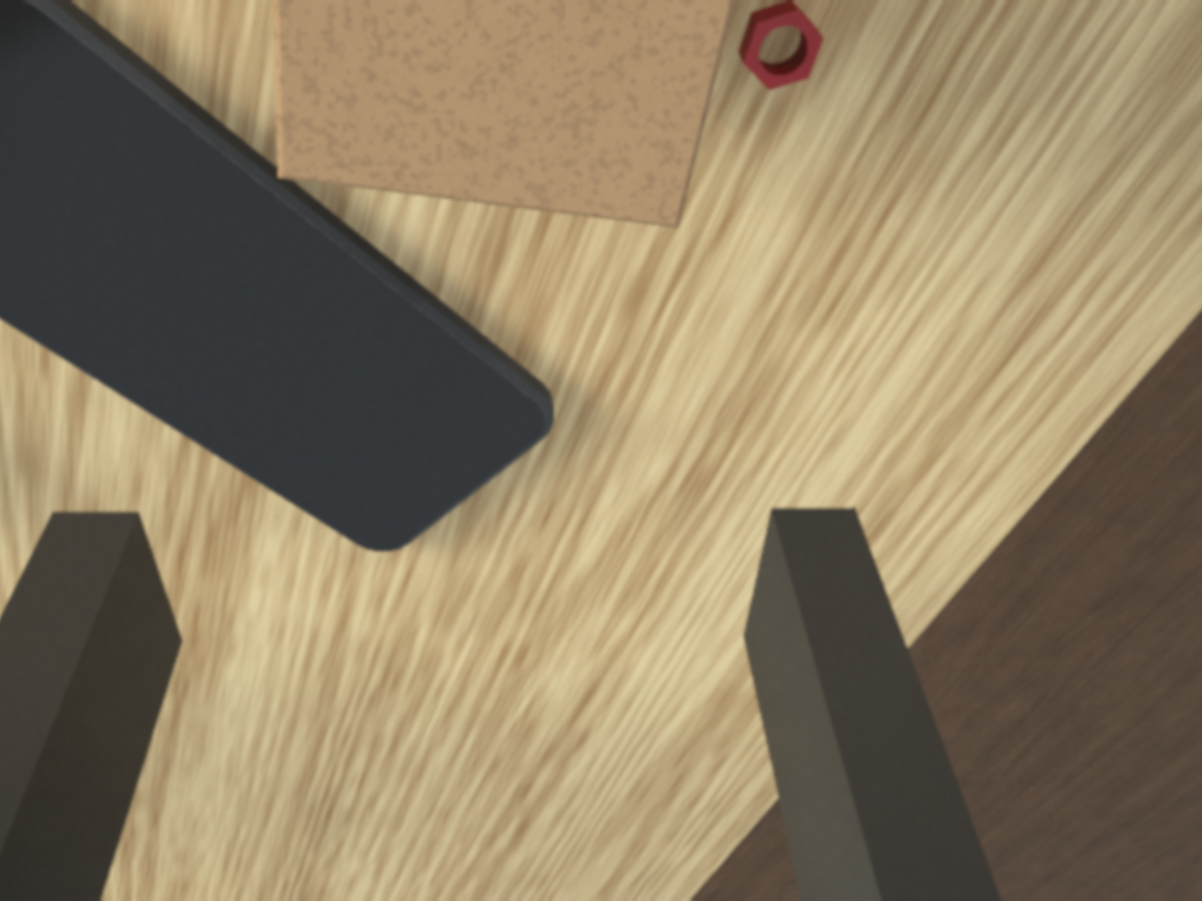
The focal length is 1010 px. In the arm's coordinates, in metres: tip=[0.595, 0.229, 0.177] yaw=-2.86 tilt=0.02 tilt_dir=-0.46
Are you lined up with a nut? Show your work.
Nut: pixel (797, 61)
Where the gripper would land: (492, 148)
Gap right in the picture ≈ 0.057 m
Gap up in the picture ≈ 0.019 m
Picture right, in the arm's axes = (cos(yaw), sin(yaw)) = (cos(-2.86), sin(-2.86)) = (-0.961, -0.278)
Picture up, in the arm's axes = (-sin(yaw), cos(yaw)) = (0.278, -0.961)
Move = gap right × picture right + gap up × picture up = 0.057 × (-0.961, -0.278) + 0.019 × (0.278, -0.961) = (-0.049, -0.034) m
Target = tip + move = (0.595, 0.229) + (-0.049, -0.034) = (0.546, 0.195) m
Length of the move = √((-0.049)² + (-0.034)²) = 0.060 m
Lined up (within 0.02 m)? 0.060 ≥ 0.02, so no
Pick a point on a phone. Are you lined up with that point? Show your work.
Phone: pixel (192, 274)
Where the gripper would land: (492, 148)
Gap right in the picture ≈ -0.063 m
Gap up in the picture ≈ -0.024 m
Picture right, in the arm's axes = (cos(yaw), sin(yaw)) = (cos(-2.86), sin(-2.86)) = (-0.961, -0.278)
Picture up, in the arm's axes = (-sin(yaw), cos(yaw)) = (0.278, -0.961)
Move = gap right × picture right + gap up × picture up = -0.063 × (-0.961, -0.278) + (-0.024) × (0.278, -0.961) = (0.054, 0.041) m
Target = tip + move = (0.595, 0.229) + (0.054, 0.041) = (0.649, 0.270) m
Length of the move = √(0.054² + 0.041²) = 0.068 m
Lined up (within 0.02 m)? 0.068 ≥ 0.02, so no
